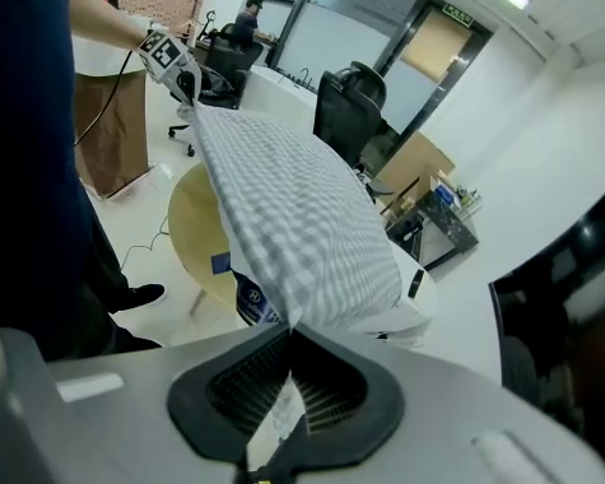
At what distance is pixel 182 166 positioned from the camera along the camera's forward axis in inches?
53.30

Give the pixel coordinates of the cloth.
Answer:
(292, 229)

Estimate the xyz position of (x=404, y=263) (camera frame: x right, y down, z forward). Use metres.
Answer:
(0.637, 0.136, 1.136)

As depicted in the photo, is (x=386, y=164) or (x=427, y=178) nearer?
(x=427, y=178)

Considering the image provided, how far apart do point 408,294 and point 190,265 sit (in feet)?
3.37

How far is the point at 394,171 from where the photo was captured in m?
2.27

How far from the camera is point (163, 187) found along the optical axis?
1.17m

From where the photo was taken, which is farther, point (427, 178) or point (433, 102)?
point (433, 102)

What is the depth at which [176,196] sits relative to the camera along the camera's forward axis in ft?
1.45

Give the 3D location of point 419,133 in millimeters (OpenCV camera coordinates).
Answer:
(1395, -1257, 1881)

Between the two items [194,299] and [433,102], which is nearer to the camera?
[194,299]

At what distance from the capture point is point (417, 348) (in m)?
0.93

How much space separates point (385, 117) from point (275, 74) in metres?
1.82

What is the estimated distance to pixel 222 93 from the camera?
4.191 ft

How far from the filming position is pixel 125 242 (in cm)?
87.6

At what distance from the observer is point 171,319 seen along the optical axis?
32.59 inches

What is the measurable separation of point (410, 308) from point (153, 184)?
1.84 m

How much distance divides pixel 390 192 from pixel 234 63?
175.0cm
